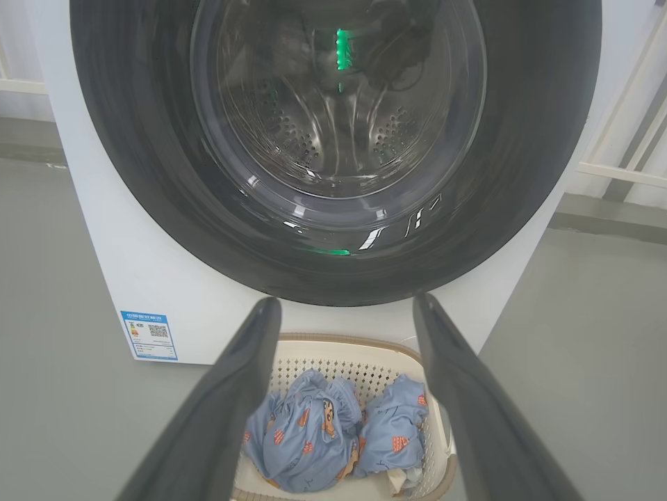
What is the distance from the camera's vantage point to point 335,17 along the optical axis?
34.7 cm

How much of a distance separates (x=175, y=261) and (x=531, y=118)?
0.454 m

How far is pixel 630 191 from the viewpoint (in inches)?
54.42

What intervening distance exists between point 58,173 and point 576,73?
1455 millimetres

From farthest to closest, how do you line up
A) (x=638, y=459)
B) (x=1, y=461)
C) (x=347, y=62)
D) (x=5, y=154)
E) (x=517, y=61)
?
(x=5, y=154), (x=638, y=459), (x=1, y=461), (x=347, y=62), (x=517, y=61)

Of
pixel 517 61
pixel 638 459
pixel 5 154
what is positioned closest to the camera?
pixel 517 61

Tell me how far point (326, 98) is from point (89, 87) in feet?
0.766

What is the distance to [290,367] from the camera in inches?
21.15

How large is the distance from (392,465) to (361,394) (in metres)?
0.163

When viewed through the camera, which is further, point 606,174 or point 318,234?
point 606,174

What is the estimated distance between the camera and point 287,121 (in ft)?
1.366

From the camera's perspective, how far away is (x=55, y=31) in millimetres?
331

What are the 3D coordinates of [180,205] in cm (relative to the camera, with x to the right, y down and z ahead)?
(-17.0, -4.9, 39.5)

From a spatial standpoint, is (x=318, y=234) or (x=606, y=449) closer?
(x=318, y=234)

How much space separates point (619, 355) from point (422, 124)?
0.770 meters

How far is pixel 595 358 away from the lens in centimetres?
72.5

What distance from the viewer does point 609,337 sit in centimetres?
78.7

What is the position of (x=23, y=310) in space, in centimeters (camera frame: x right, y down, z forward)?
(-60.1, 11.7, 67.4)

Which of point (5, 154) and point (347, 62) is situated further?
point (5, 154)

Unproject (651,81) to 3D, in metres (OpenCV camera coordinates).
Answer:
(1.125, -0.604, 1.120)

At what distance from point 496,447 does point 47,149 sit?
1545 mm

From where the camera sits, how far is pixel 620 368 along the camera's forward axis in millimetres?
704

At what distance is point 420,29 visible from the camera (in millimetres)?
347
